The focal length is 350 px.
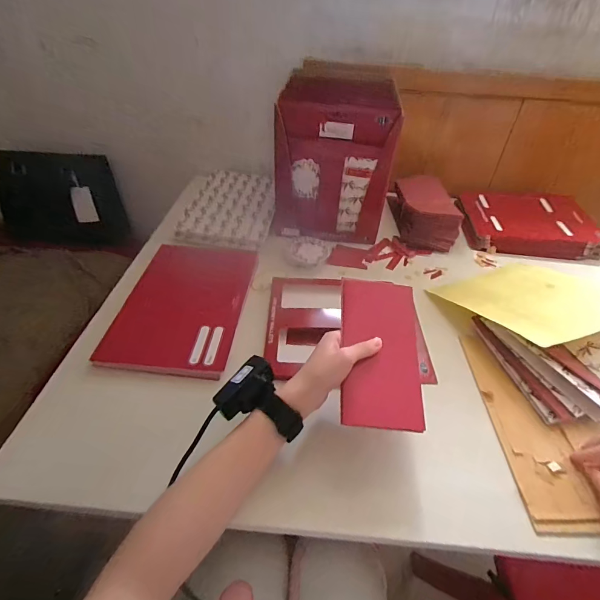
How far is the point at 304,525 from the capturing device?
1.166 ft

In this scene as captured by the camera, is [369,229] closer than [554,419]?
No

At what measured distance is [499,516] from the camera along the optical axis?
0.358 metres

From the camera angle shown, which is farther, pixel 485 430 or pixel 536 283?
pixel 536 283

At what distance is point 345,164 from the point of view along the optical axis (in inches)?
23.81

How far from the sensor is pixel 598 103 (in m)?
0.743

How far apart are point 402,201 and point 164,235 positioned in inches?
18.78

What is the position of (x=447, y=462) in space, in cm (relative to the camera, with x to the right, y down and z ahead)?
(17.0, 18.8, 40.1)

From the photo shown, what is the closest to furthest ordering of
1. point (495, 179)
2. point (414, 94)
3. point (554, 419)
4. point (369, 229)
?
point (554, 419)
point (369, 229)
point (414, 94)
point (495, 179)

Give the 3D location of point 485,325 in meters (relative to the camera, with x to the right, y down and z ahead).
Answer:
(0.282, 0.039, 0.530)

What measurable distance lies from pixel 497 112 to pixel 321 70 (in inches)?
15.59

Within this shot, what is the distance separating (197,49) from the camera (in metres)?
0.750

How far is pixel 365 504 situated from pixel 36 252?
3.041 ft

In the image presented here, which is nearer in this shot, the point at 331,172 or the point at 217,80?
the point at 331,172

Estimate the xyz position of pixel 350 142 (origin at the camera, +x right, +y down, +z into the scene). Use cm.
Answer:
(8.5, -26.2, 59.2)

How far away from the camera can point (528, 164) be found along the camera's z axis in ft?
2.723

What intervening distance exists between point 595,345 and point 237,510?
1.647 ft

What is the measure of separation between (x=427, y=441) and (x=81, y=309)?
31.25 inches

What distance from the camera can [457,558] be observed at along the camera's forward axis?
55.9 cm

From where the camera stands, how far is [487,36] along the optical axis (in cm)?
69.6

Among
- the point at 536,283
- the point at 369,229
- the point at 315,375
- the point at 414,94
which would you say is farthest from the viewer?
the point at 414,94

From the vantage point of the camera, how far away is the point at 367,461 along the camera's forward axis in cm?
40.7

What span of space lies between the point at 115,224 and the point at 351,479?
40.20 inches
